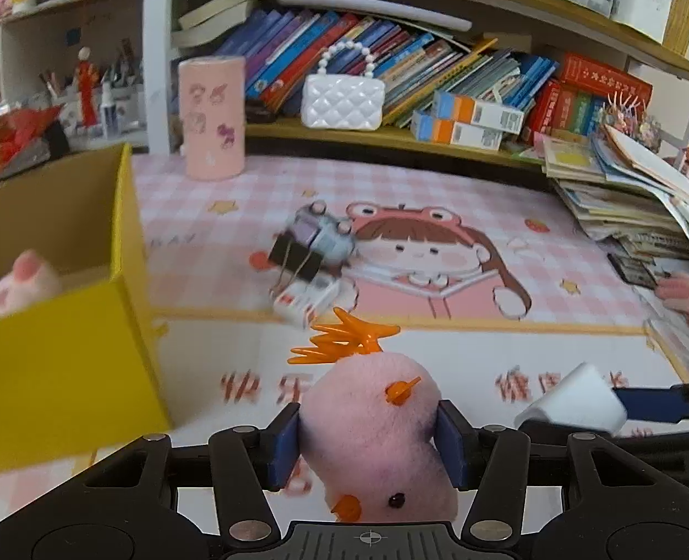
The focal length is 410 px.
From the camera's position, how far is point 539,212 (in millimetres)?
554

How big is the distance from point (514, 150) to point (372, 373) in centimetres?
62.5

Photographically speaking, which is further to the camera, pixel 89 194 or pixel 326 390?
pixel 89 194

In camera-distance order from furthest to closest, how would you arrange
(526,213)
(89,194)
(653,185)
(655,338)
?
(526,213) > (653,185) > (655,338) > (89,194)

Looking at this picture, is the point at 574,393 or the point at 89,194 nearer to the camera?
the point at 574,393

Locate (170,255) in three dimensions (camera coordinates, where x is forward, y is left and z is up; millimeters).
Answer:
(380, 172, 26)

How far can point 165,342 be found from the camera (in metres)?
0.29

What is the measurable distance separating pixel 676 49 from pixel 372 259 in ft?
2.36

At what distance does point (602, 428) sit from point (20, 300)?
13.77 inches

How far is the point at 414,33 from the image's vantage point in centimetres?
57.6

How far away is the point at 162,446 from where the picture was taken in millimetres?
86

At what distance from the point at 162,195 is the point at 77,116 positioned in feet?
1.45

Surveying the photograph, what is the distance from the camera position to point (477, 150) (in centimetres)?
62.7

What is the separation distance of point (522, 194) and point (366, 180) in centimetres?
25.3

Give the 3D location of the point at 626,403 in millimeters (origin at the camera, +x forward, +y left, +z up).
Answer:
(182, -157, -67)

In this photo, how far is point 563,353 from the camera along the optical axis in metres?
0.32

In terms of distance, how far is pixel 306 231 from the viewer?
0.36 meters

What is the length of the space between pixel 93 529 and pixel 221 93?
50.5cm

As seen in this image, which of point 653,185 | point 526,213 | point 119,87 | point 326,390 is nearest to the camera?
point 326,390

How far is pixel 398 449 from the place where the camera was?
0.12m

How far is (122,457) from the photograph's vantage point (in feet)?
0.26

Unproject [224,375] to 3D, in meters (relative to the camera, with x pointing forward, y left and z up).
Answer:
(0.272, 0.084, -0.065)

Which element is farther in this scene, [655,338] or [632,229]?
[632,229]
